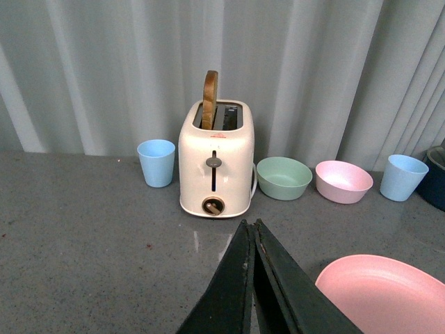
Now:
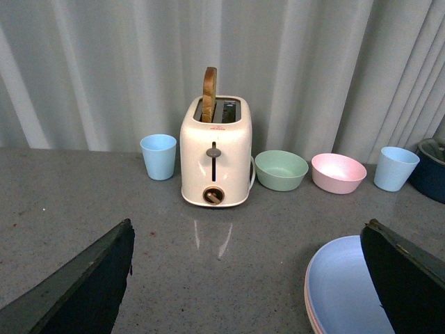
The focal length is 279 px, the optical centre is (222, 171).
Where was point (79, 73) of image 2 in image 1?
[74, 75]
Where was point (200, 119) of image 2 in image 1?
[200, 125]
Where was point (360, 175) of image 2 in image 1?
[366, 184]
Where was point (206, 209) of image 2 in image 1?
[206, 220]
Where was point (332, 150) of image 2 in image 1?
[337, 157]
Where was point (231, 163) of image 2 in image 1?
[232, 173]
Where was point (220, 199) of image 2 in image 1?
[219, 210]
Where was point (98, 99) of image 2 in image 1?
[94, 102]
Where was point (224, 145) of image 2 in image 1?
[224, 154]
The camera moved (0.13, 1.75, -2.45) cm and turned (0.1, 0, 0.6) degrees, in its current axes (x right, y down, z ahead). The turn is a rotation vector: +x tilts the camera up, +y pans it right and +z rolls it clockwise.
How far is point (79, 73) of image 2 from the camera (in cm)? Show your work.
Match in image 1: (74, 75)
Lens distortion: small
With the camera's turn undone = (74, 75) rotated by (-0.1, 0, -0.6) degrees = (73, 77)
Parallax in x = 73 - 79 = -6 px, too small to triangulate
Depth ≈ 60.5 cm
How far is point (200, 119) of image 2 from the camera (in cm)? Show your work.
Match in image 1: (200, 125)
Lens distortion: small
With the camera's turn undone = (200, 125) rotated by (-0.1, 0, -0.6) degrees = (200, 126)
Parallax in y = 126 - 119 = 7 px, too small to triangulate
Depth ≈ 53.3 cm
